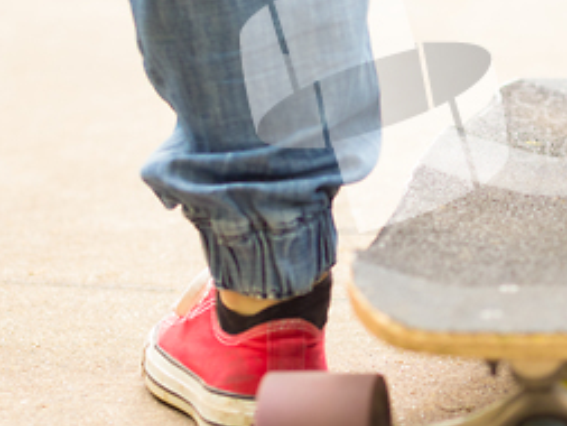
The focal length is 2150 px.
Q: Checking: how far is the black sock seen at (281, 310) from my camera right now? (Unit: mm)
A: 1190
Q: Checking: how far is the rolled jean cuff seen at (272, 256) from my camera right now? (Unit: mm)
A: 1142
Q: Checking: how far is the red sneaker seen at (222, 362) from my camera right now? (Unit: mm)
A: 1192
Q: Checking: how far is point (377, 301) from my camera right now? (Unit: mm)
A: 1076
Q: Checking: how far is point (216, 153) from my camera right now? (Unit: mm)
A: 1127
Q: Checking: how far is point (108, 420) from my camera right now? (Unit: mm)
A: 1219
